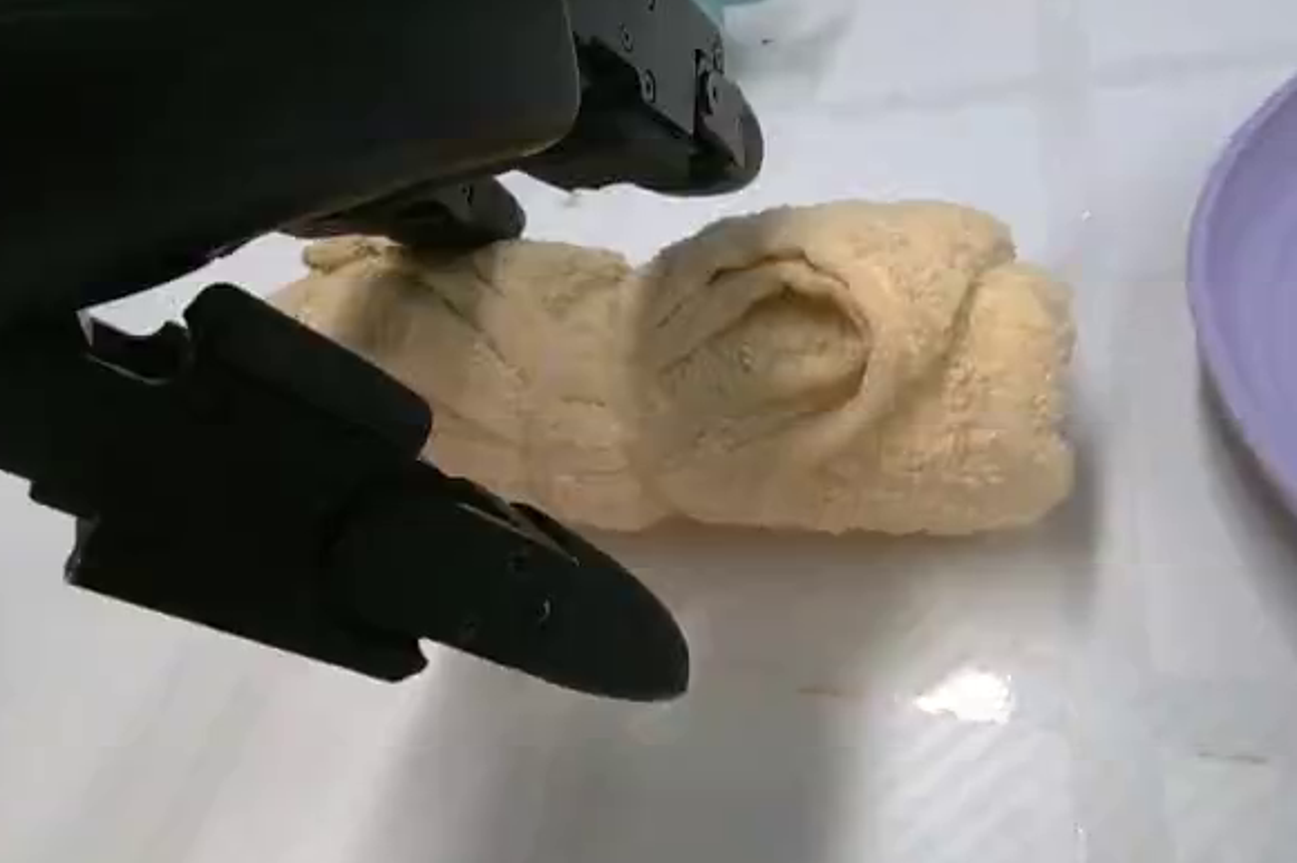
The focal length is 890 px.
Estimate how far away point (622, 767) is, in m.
0.17
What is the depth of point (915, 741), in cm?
15.0
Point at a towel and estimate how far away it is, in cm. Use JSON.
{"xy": [846, 365], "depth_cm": 13.8}
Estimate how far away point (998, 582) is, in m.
0.16
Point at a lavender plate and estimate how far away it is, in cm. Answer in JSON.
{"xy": [1244, 220], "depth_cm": 18.2}
